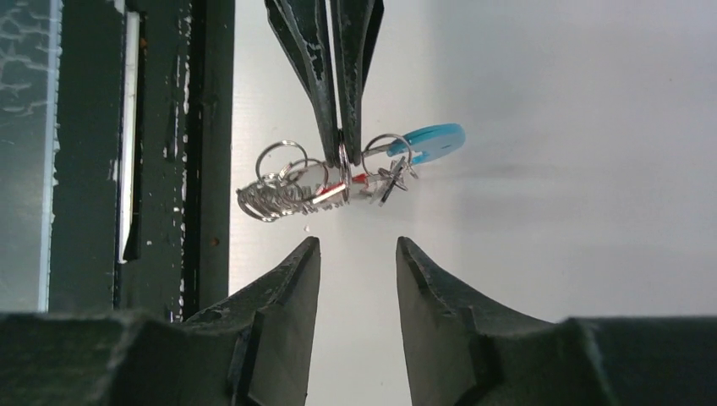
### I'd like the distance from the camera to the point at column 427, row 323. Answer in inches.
Its depth is about 3.3 inches.

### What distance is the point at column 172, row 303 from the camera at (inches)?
It's 12.9 inches away.

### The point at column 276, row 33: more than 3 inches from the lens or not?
yes

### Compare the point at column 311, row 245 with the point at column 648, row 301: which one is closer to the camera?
The point at column 311, row 245 is closest.

